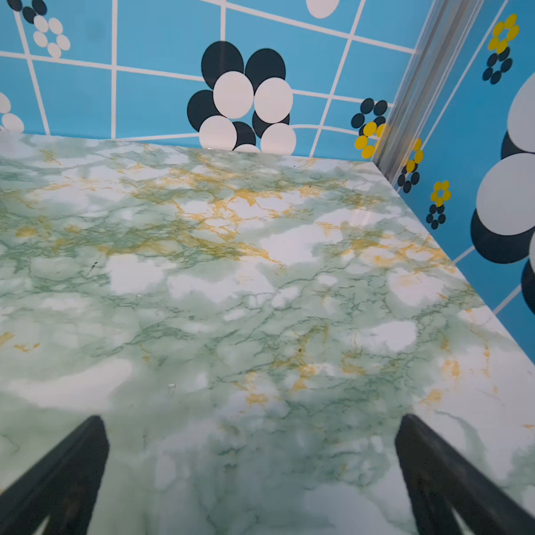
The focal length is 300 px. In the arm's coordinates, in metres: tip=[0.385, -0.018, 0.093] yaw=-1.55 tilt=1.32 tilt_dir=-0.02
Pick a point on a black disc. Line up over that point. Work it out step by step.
Black disc: pixel (223, 58)
Where the gripper would land: (222, 501)
Offset right in the picture ≈ -0.035 m
Offset up in the picture ≈ 0.400 m
Picture right, in the arm's axes = (cos(yaw), sin(yaw)) = (cos(-1.55), sin(-1.55)) = (0.021, -1.000)
Picture up, in the arm's axes = (-sin(yaw), cos(yaw)) = (1.000, 0.021)
Move = offset right × picture right + offset up × picture up = -0.035 × (0.021, -1.000) + 0.400 × (1.000, 0.021) = (0.399, 0.043) m
Target = tip + move = (0.385, -0.018) + (0.399, 0.043) = (0.784, 0.025) m
Length of the move = √(0.399² + 0.043²) = 0.401 m
Lined up before moving (within 0.02 m)? 0.401 ≥ 0.02, so no
